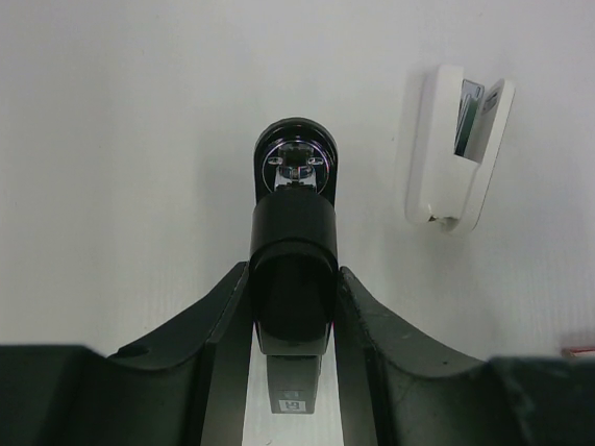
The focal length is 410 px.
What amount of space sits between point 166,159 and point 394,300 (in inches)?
6.70

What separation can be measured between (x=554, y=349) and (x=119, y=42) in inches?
13.66

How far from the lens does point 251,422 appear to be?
0.241 meters

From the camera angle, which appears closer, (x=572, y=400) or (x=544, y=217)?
(x=572, y=400)

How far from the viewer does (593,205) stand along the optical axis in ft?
0.899

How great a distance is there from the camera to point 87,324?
0.242 metres

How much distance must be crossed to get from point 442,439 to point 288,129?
0.124 m

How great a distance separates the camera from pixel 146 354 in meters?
0.069

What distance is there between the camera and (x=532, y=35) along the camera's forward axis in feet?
0.947

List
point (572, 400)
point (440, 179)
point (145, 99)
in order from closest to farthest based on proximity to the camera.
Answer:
point (572, 400) < point (440, 179) < point (145, 99)

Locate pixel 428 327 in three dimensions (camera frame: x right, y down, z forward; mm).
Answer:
(82, 66, 256)

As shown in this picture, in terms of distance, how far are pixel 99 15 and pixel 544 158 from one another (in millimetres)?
316

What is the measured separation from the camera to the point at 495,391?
0.036 metres

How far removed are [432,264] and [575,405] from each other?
0.240 m

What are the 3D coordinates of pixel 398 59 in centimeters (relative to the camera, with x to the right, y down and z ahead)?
(6.9, -11.2, 27.9)

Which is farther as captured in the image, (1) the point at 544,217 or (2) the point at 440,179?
(1) the point at 544,217

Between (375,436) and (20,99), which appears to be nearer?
(375,436)

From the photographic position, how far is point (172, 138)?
10.28 inches

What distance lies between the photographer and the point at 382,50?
0.280 metres

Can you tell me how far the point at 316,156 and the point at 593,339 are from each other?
23.3 centimetres

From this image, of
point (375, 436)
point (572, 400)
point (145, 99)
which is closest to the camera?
point (572, 400)

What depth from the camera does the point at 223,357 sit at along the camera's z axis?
8.8 cm

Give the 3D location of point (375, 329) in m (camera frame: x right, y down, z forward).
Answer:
(0.017, 0.023, 0.088)
